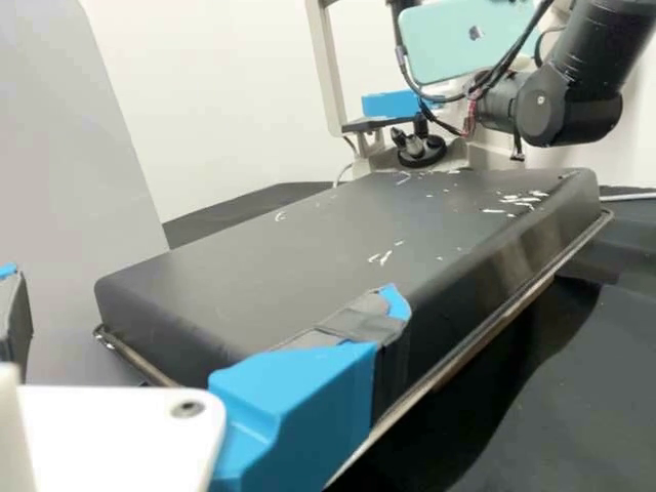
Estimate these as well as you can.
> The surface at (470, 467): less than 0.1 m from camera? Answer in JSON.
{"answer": false}
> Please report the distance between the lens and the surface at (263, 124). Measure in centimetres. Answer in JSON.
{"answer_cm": 114}
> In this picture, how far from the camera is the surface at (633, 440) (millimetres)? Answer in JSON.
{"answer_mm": 261}
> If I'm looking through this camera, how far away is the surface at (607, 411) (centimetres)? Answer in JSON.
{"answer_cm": 28}
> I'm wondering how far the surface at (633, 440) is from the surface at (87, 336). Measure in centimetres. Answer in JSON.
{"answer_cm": 40}
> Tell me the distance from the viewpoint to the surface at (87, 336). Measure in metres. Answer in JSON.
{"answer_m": 0.40}
